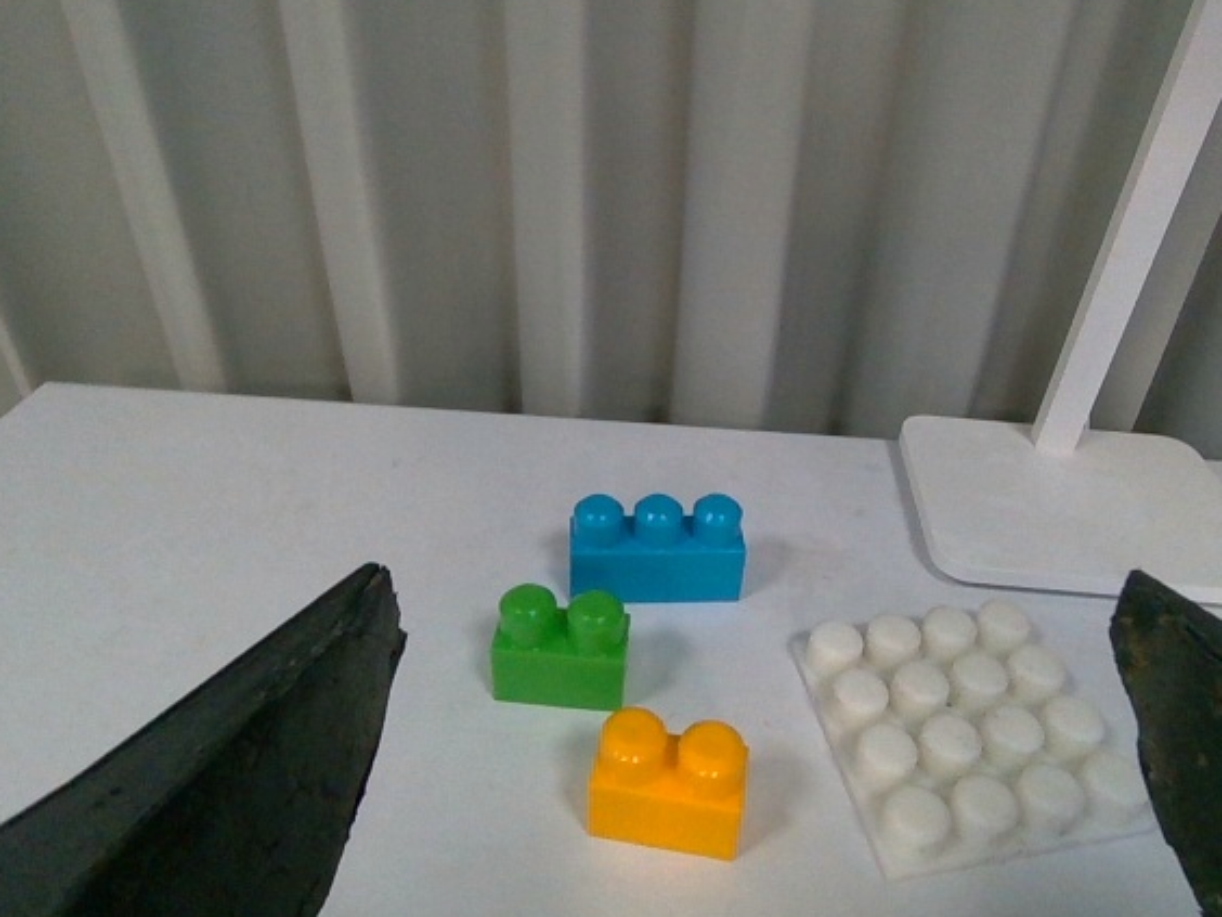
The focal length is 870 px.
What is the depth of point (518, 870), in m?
0.36
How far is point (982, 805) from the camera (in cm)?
36.9
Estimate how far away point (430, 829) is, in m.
0.37
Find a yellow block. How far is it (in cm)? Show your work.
Position in the image: (668, 781)
Opposite edges: (592, 769), (744, 794)
Size in pixels = √((744 − 592)² + (794 − 769)²) = 154 px
Real size ≈ 6.3 cm
Depth = focal length × real size / size in pixels = 870 × 6.3 / 154 = 35.6 cm
